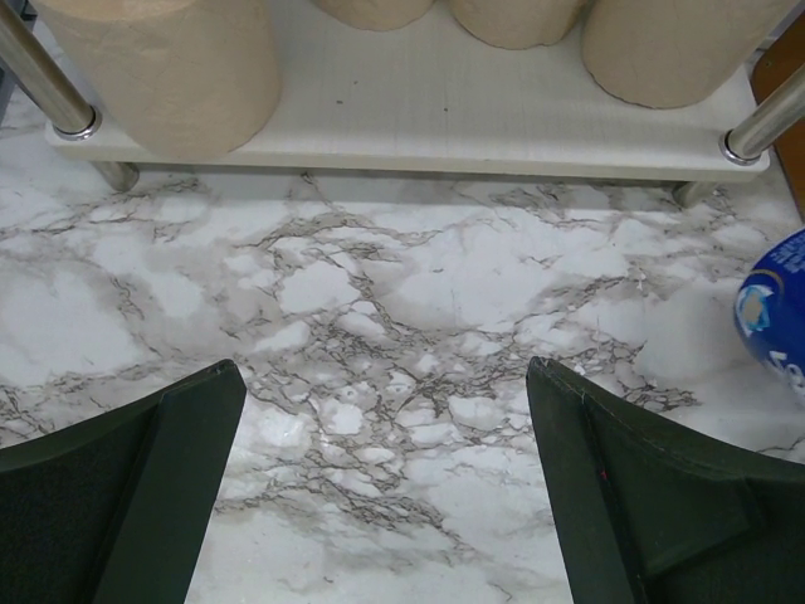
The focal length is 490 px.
[request] If I'm looking into the lens and want the tan roll at x=183, y=69 moved next to the shelf leg at x=45, y=84, do I move it to my left or right?
[reply] right
[request] If the tan roll at x=183, y=69 rolls and bumps the shelf leg at x=45, y=84, does the shelf leg at x=45, y=84 get pushed left or right as the camera sees it?
[reply] left
